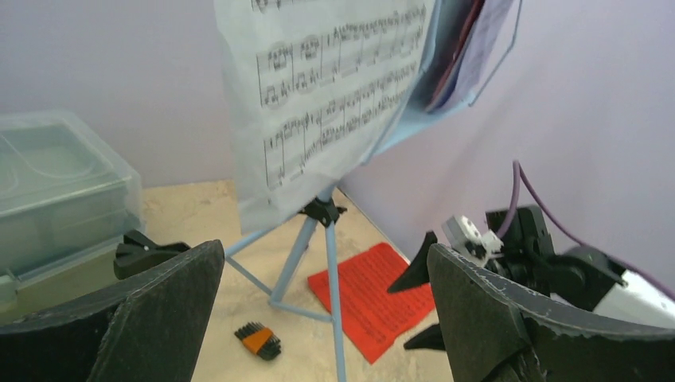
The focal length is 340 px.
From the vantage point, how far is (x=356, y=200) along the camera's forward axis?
1091 millimetres

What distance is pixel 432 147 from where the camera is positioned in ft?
2.861

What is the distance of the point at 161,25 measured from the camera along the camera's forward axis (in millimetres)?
571

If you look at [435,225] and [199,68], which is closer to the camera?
[199,68]

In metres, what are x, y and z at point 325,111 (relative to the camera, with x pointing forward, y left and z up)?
(0.202, 0.009, 0.048)

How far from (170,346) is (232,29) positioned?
110mm

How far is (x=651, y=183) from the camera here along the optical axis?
577mm

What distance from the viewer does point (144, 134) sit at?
66.9cm

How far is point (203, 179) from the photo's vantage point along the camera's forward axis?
0.828m

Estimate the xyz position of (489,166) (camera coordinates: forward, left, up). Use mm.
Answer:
(773, -335, 58)

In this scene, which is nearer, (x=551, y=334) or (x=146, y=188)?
(x=551, y=334)

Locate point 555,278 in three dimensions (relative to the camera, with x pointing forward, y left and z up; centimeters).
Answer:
(40.8, -25.7, -10.4)

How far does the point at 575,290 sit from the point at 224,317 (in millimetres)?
518

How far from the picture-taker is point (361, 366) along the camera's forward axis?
2.006ft

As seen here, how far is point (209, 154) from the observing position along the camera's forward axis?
79.6 centimetres

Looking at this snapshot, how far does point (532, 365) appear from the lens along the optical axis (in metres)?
0.069

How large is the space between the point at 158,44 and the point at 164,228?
0.340m

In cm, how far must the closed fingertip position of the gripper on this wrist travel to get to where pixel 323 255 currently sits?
66.0

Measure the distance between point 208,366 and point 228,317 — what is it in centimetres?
8.7

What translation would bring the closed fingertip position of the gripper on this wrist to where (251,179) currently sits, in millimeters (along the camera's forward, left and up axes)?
(27, 39, 31)

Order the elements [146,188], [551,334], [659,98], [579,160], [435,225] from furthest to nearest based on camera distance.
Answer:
[435,225], [146,188], [579,160], [659,98], [551,334]

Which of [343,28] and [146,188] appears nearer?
[343,28]

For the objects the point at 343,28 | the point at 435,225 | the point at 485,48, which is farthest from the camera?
the point at 435,225

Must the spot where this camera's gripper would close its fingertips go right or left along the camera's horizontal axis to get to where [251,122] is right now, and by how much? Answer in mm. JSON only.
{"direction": "left", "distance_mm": 34}

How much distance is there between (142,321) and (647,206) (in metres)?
0.762

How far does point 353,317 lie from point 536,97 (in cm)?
57.5

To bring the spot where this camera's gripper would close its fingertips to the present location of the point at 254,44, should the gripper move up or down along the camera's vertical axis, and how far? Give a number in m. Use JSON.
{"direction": "up", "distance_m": 0.084}
